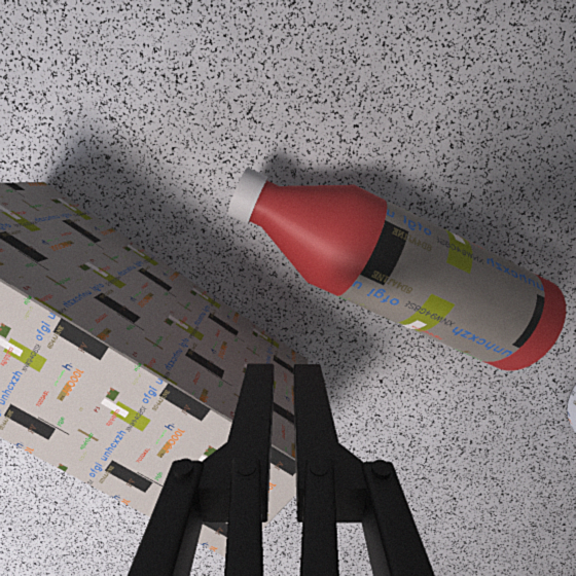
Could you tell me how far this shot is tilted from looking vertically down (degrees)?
17
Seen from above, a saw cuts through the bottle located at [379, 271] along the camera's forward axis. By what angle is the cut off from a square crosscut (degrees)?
25
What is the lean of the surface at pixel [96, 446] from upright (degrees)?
90
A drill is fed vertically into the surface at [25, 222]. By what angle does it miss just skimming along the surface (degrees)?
0
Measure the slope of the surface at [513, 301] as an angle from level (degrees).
23
